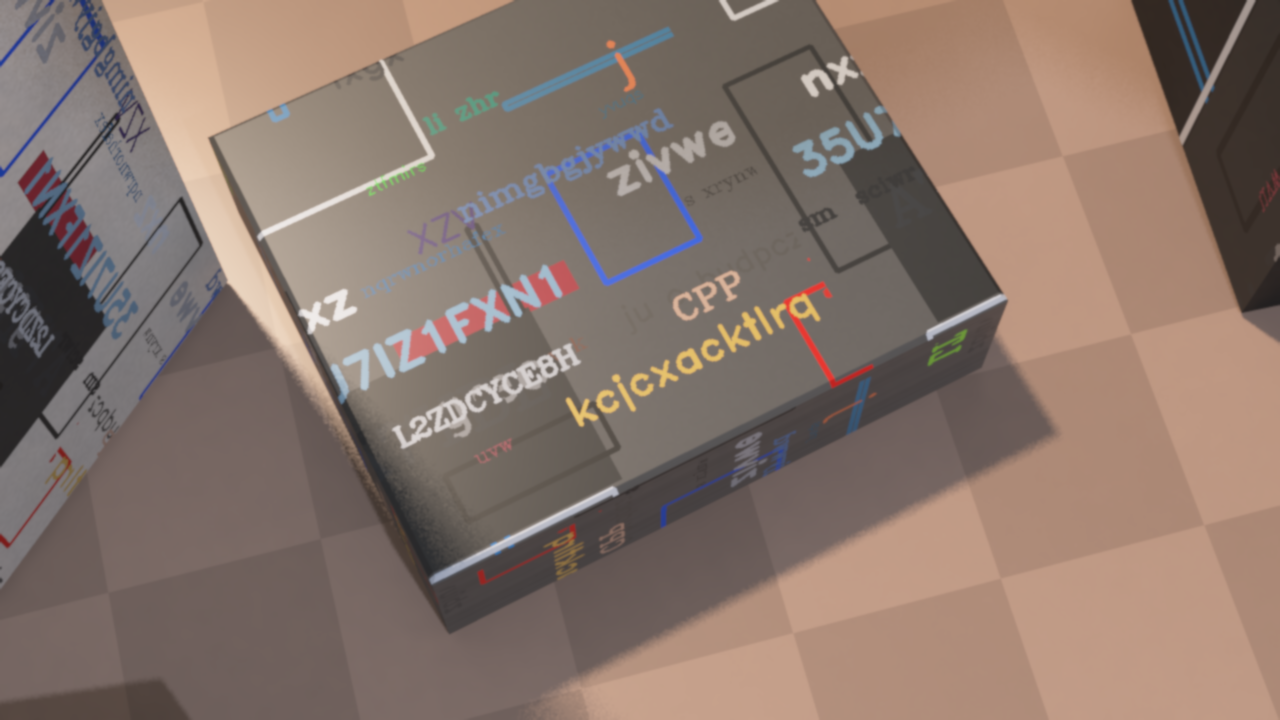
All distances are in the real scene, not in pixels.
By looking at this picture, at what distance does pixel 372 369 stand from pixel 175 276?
0.115 feet

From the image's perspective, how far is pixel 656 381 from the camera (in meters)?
0.274

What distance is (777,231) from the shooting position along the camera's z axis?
282 millimetres

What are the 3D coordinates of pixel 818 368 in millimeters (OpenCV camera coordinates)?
(23, 1, 275)

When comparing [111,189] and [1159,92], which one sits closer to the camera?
[111,189]

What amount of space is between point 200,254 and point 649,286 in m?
0.064

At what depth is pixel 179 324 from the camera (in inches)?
11.78

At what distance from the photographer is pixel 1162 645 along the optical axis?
0.287 meters

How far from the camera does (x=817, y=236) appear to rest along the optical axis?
0.925 ft

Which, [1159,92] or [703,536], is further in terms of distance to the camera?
[1159,92]

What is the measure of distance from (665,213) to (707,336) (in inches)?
0.74

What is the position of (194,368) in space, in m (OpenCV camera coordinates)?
(-0.064, 0.001, 0.303)

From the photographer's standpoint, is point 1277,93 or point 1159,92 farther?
point 1159,92

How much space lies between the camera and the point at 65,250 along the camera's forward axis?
0.845 ft

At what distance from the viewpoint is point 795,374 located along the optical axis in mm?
275

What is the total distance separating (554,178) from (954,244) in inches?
2.15

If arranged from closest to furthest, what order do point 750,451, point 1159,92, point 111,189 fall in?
1. point 111,189
2. point 750,451
3. point 1159,92

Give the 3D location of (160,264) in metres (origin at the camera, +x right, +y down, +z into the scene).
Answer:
(-0.065, -0.013, 0.284)

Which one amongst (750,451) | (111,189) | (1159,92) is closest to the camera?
(111,189)

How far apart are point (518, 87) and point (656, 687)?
8.4cm

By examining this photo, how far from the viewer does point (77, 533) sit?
294 mm

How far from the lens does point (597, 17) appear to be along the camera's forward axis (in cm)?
29.5

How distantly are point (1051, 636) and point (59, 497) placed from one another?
0.138 m
